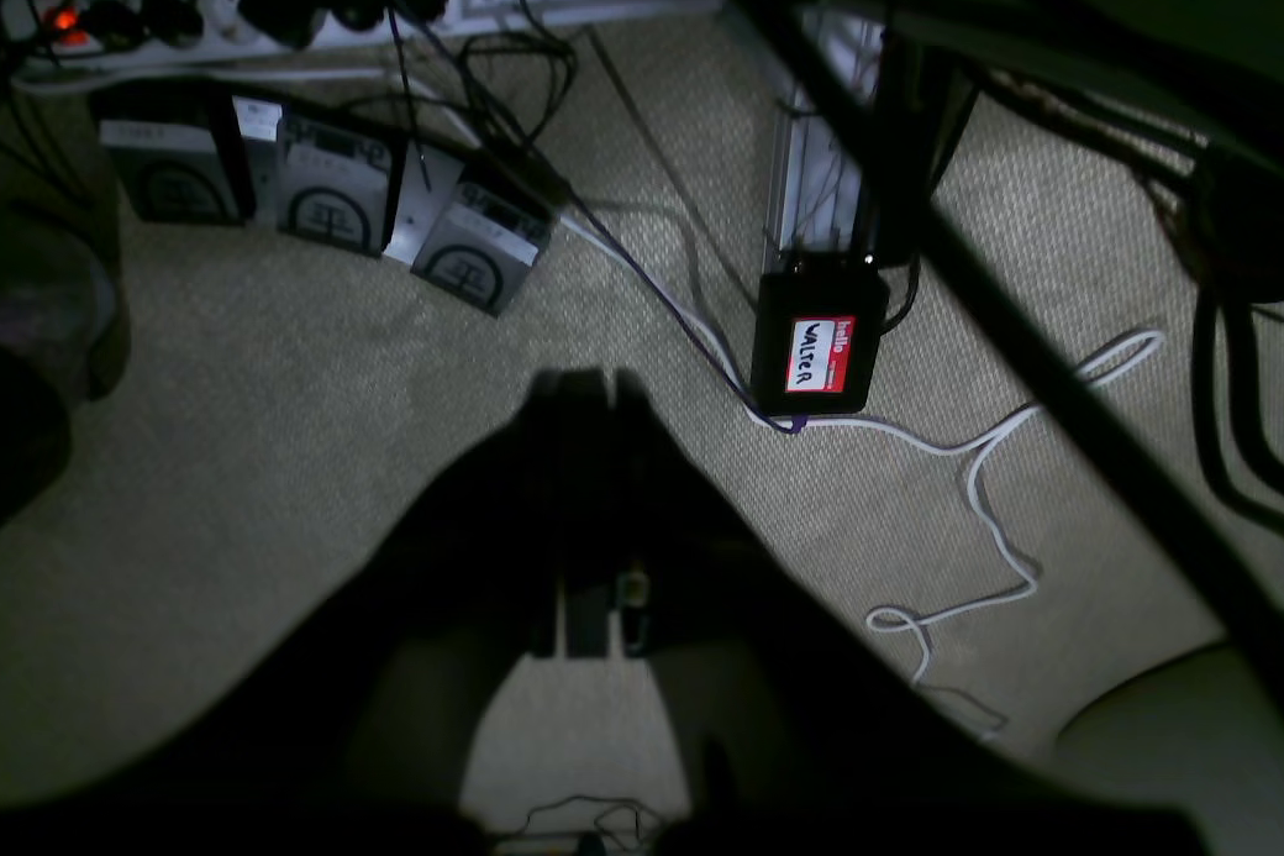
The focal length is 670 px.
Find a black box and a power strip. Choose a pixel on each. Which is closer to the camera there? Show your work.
Black box: pixel (817, 344), depth ≈ 59.1 cm
Power strip: pixel (231, 16), depth ≈ 43.6 cm
Comparison: 43.6 < 59.1
Closer to the camera: power strip
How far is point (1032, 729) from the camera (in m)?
1.110
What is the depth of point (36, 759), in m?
1.093
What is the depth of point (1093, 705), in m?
1.072
